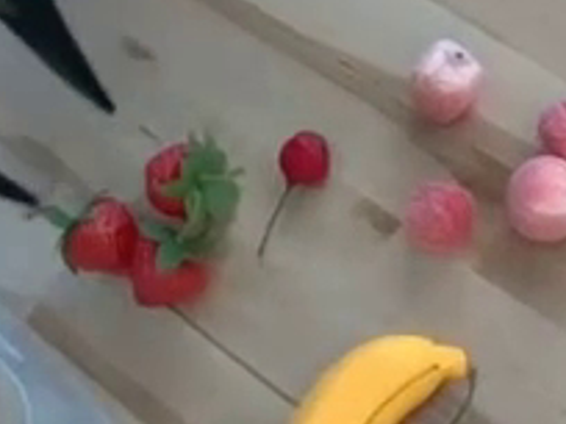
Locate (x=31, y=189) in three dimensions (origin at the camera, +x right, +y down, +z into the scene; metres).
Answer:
(-0.112, -0.009, 0.433)

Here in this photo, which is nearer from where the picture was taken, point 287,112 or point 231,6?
point 287,112

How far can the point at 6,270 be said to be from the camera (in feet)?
1.386

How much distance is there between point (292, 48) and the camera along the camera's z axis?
1.372 feet

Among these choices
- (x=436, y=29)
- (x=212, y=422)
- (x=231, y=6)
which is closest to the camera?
(x=212, y=422)

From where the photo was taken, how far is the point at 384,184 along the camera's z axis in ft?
1.259

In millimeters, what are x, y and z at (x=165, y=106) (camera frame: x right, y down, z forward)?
(-51, -46, 427)

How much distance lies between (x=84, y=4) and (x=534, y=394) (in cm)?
28.0

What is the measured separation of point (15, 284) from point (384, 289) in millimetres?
167

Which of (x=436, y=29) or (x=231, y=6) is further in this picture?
(x=231, y=6)

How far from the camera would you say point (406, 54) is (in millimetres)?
401

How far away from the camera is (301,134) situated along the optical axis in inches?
15.05

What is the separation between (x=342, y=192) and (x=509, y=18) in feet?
0.343

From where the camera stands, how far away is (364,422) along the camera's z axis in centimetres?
32.4

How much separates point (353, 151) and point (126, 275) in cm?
11.0

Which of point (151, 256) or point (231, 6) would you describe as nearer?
point (151, 256)

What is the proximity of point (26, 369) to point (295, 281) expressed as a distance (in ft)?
0.408

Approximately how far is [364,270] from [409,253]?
0.064ft

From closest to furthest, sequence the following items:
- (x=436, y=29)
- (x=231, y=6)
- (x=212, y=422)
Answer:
(x=212, y=422), (x=436, y=29), (x=231, y=6)

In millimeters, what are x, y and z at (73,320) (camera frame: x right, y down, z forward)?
(-89, 48, 404)

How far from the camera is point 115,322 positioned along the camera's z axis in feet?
1.306

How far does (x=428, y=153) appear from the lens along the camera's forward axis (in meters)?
0.383

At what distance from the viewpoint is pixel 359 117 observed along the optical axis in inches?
15.64
